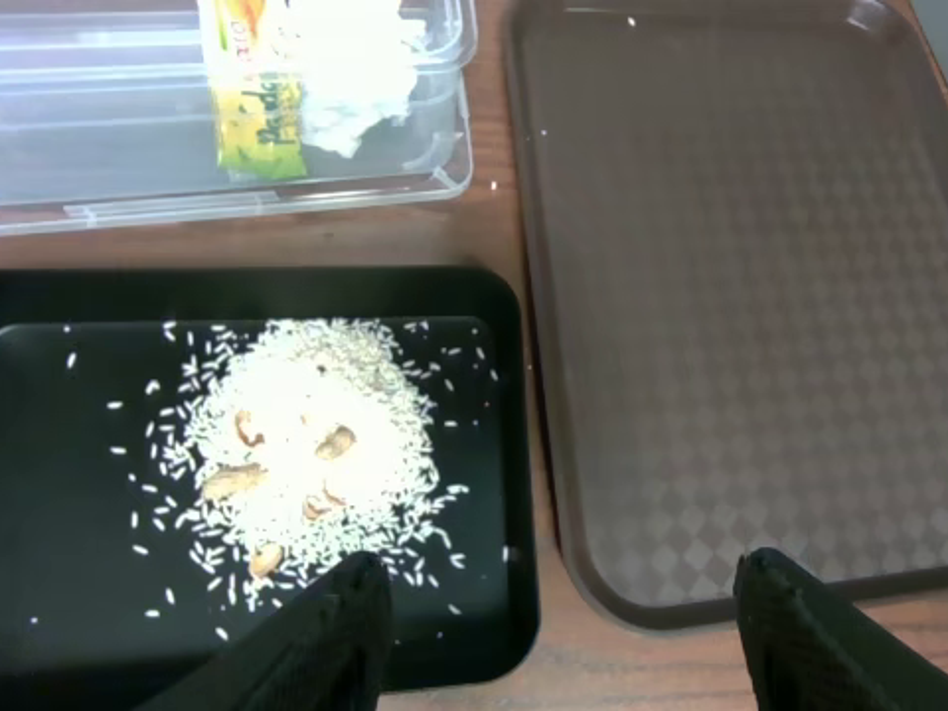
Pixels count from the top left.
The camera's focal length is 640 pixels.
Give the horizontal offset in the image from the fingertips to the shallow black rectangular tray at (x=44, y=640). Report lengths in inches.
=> 8.6 in left.
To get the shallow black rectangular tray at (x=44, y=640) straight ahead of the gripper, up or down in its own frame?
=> Down.
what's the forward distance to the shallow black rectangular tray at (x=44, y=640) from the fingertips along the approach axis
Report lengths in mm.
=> About 117 mm.
